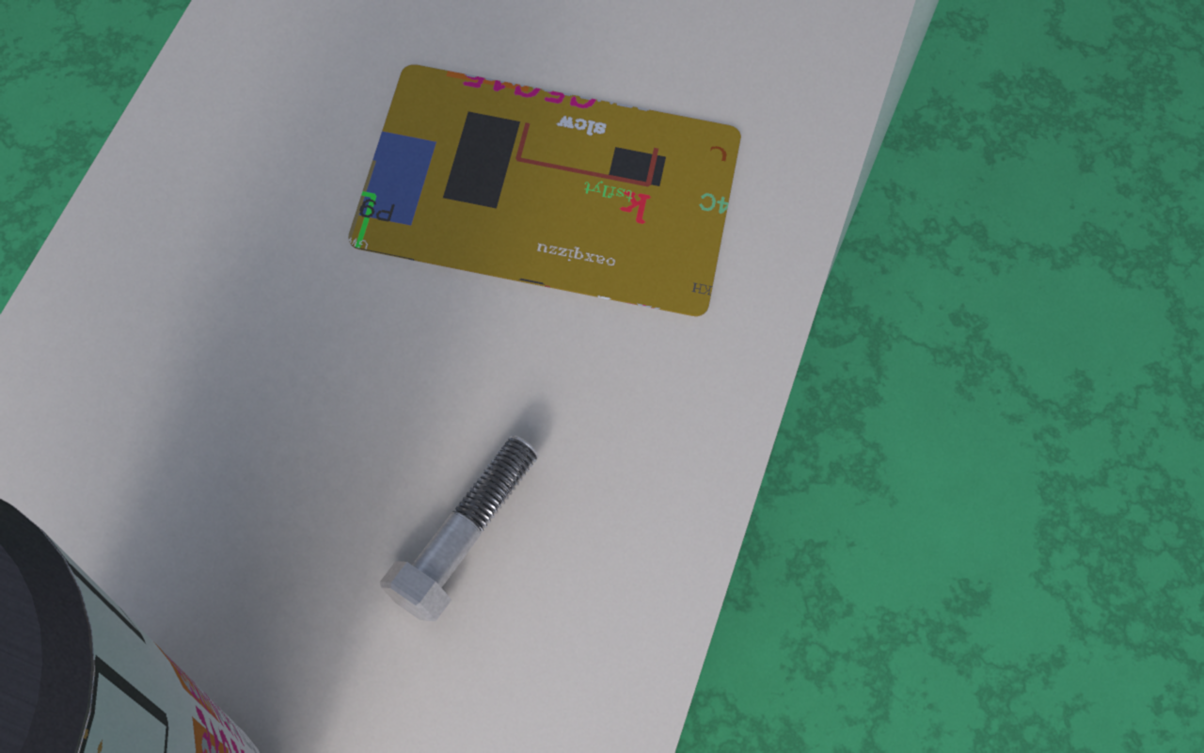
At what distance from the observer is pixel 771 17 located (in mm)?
359

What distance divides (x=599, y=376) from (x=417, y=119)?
3.20 inches

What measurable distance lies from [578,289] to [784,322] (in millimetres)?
48

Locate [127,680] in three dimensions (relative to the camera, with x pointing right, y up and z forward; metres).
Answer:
(-0.057, -0.037, 0.168)

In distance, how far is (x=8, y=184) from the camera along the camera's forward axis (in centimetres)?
102.2

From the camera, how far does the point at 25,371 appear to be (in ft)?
1.01

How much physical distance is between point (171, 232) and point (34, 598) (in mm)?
186

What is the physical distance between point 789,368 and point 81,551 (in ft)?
0.52

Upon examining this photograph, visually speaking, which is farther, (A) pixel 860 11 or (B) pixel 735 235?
(A) pixel 860 11

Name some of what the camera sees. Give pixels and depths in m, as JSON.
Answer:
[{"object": "bolt", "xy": [457, 535], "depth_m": 0.287}]

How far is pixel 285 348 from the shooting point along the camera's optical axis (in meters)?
0.31

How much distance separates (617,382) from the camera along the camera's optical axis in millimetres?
314

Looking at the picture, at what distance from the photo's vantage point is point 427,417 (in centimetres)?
30.8

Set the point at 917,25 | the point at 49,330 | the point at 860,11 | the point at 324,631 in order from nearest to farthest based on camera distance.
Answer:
the point at 324,631 < the point at 49,330 < the point at 860,11 < the point at 917,25

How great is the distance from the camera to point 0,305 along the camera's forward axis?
3.217ft

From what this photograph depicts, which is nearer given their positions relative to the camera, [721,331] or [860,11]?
[721,331]

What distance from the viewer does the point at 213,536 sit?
0.29m

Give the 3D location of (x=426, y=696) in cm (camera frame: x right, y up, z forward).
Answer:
(-3.6, -6.5, 28.2)
